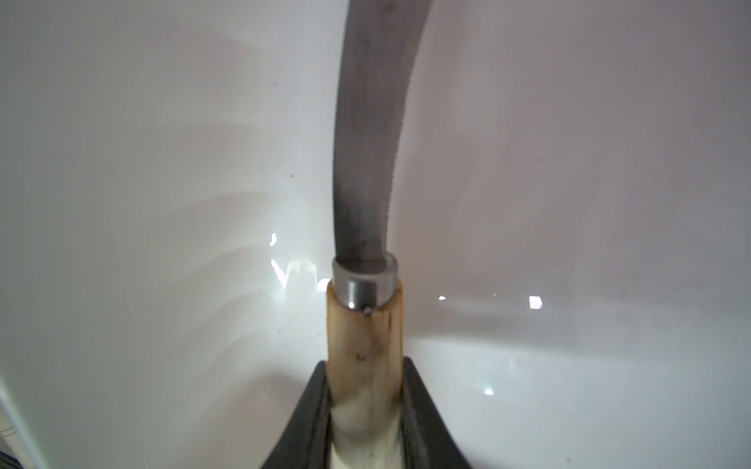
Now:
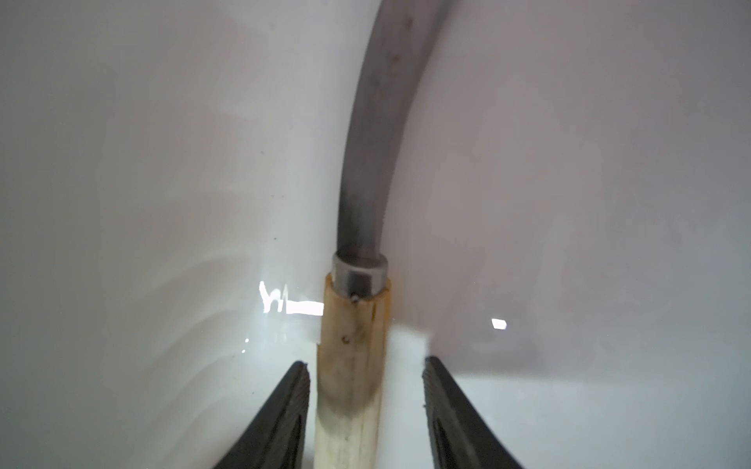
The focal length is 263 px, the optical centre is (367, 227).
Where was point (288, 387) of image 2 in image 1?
on the gripper
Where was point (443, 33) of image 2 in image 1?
out of view
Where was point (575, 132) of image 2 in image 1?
[608, 33]
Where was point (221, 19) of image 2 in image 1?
out of view
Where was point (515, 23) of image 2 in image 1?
out of view
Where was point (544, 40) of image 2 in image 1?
out of view
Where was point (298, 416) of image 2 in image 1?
on the gripper
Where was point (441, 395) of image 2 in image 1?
on the gripper
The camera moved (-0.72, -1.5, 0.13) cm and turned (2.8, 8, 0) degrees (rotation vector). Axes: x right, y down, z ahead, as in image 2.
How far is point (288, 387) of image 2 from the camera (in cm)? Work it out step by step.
In image 1: it moves with the camera, so can't triangulate
Depth ≈ 8.0 cm
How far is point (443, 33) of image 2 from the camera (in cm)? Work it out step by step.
In image 1: out of view, so can't triangulate
Depth ≈ 6.4 cm
